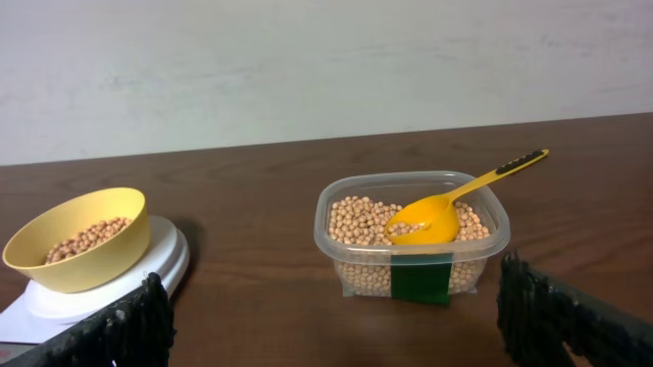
point 410,31 camera range (cm) = 53
point 254,290 camera range (cm) = 33
point 647,227 camera range (cm) = 34
point 528,172 camera range (cm) = 45
point 434,124 camera range (cm) = 61
